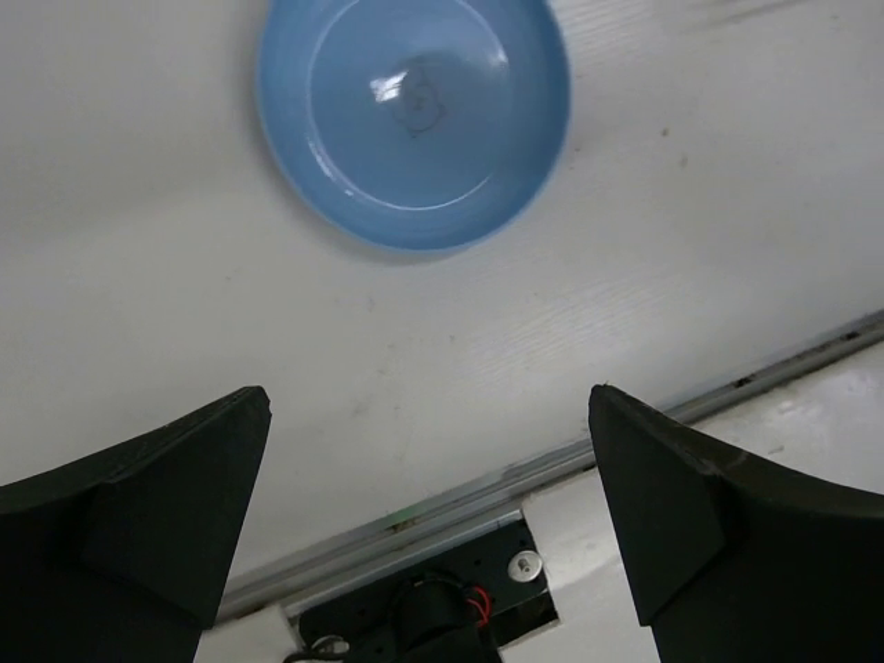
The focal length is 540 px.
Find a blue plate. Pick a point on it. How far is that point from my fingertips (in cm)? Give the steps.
Where the fingertips would meet: at (424, 398), depth ≈ 14.9 cm
Blue plate: at (416, 113), depth ≈ 35.6 cm
Ahead = object depth − fingertip depth = 35.6 − 14.9 = 20.7 cm
Right of the fingertips ≈ -1.4 cm
Down from the fingertips ≈ -16.5 cm
Straight-line distance = √(ahead² + right² + down²) = √(20.7² + (-1.4)² + (-16.5)²) = 26.5 cm
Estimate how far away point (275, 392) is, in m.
0.381
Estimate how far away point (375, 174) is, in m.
0.357
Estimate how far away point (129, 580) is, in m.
0.086
